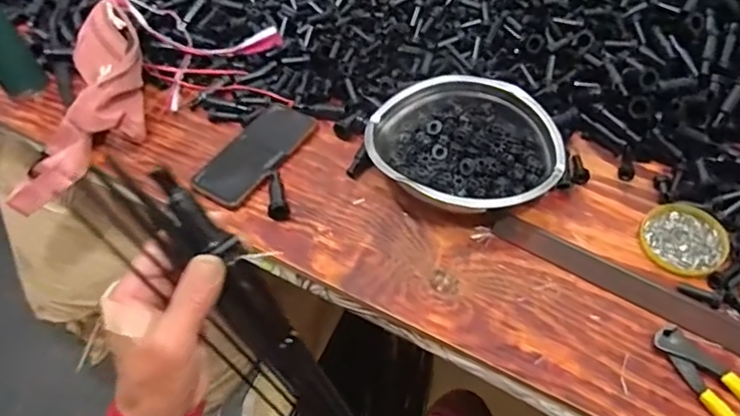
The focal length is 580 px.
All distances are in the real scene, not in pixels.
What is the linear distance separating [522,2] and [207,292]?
59.2cm

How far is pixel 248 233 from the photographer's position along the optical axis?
25.93 inches

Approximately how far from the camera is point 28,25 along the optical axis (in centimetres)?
97.8

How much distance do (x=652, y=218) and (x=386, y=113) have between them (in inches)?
12.82

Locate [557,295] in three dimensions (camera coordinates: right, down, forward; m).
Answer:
(0.190, 0.089, 0.573)

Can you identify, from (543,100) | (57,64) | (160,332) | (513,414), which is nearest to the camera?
(160,332)

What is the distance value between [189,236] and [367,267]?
27.9 cm

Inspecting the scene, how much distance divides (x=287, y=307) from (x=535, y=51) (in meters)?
0.883

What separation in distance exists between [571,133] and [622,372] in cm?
31.2

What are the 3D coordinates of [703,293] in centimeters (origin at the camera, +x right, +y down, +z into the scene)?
(32.7, 8.4, 54.8)

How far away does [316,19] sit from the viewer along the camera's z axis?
31.95 inches

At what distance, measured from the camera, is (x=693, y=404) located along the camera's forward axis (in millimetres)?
494

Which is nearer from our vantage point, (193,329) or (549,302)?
(193,329)

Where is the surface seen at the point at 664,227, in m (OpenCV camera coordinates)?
(0.320, 0.022, 0.609)

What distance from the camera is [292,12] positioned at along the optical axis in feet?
2.770

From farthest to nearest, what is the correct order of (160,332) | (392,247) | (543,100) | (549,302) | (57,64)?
(57,64) → (543,100) → (392,247) → (549,302) → (160,332)

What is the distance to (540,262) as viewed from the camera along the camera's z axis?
23.71 inches

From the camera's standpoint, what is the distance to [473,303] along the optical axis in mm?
572

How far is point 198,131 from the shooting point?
783 millimetres

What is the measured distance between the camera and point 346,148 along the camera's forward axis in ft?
2.405

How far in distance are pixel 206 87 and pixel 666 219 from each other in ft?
2.021

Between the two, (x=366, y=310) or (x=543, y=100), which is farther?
(x=543, y=100)
